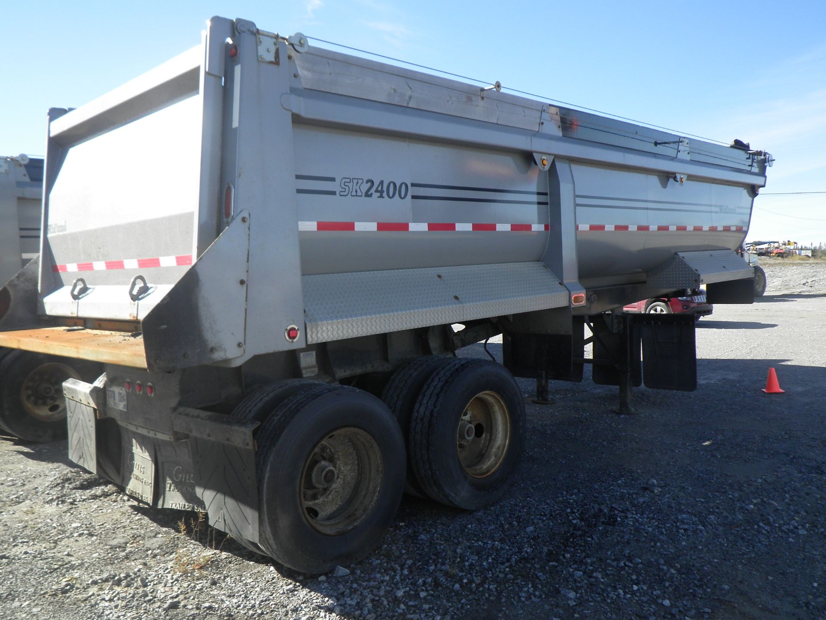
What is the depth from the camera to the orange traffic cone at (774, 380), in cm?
799.6
